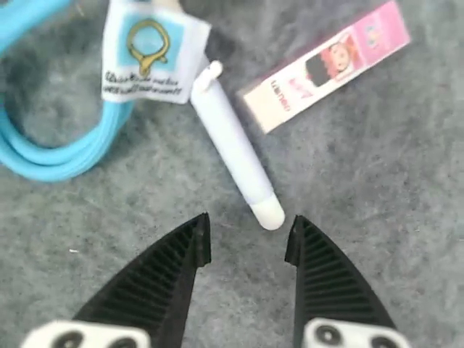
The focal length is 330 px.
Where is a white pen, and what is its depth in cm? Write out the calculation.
Pixel: (235, 146)
Opposite edges: (202, 73), (268, 230)
Apparent size = √((268 - 202)² + (230 - 73)²) = 170 px
Real size ≈ 6.8 cm
Depth = focal length · real size / apparent size = 330 · 6.8 / 170 = 13.2 cm
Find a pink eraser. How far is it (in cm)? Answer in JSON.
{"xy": [326, 64], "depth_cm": 11.2}
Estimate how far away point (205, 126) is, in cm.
12.4
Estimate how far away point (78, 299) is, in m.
0.140
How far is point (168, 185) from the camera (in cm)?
13.2
